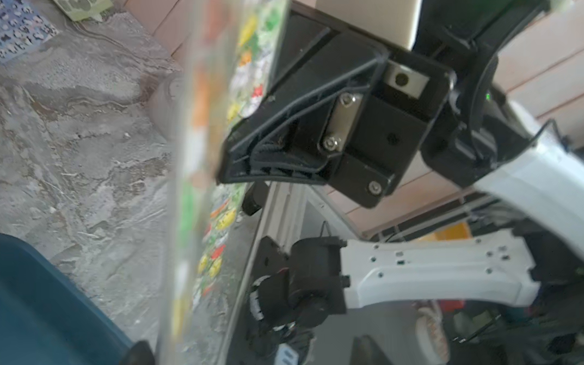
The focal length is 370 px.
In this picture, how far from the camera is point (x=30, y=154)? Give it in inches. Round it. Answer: The camera is 14 in from point (x=30, y=154).
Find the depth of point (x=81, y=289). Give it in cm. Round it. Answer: 36 cm from the camera.
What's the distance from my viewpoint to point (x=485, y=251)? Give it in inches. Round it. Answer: 17 in.
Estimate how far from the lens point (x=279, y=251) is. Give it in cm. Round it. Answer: The depth is 60 cm.
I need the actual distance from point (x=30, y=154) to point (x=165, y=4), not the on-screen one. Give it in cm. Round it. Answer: It comes to 36 cm.
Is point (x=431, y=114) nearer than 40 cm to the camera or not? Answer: yep
